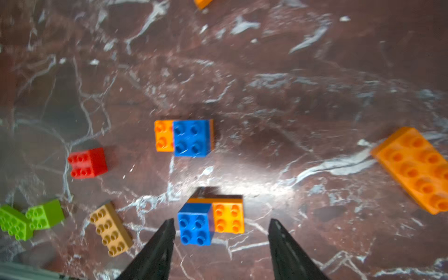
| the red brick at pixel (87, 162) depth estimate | 19.1 cm. |
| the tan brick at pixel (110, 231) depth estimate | 21.0 cm. |
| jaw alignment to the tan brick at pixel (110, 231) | Left by 14.8 cm / down by 11.1 cm. |
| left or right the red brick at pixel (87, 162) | Left. |
